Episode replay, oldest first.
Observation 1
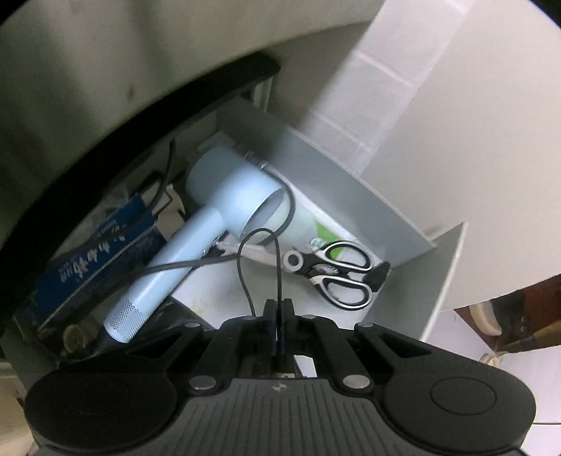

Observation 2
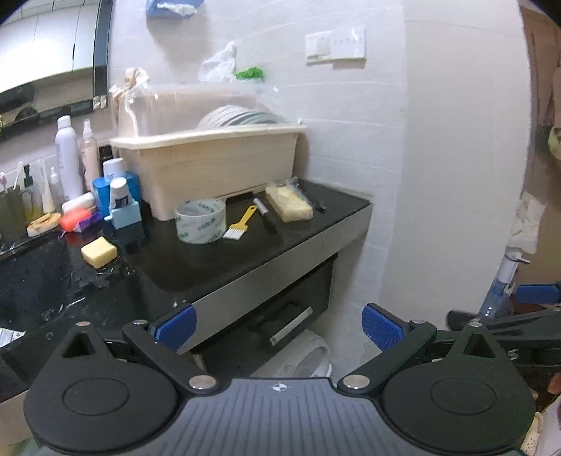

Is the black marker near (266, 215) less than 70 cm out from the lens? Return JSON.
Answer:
{"value": true}
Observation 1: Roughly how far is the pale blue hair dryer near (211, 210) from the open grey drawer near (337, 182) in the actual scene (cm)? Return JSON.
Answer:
{"value_cm": 14}
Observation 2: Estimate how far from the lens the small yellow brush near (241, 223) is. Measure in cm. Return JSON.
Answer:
{"value_cm": 44}
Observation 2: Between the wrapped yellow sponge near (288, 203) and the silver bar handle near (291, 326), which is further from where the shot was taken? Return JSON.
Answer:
{"value": "silver bar handle"}
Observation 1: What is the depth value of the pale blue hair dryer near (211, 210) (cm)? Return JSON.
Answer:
{"value_cm": 27}
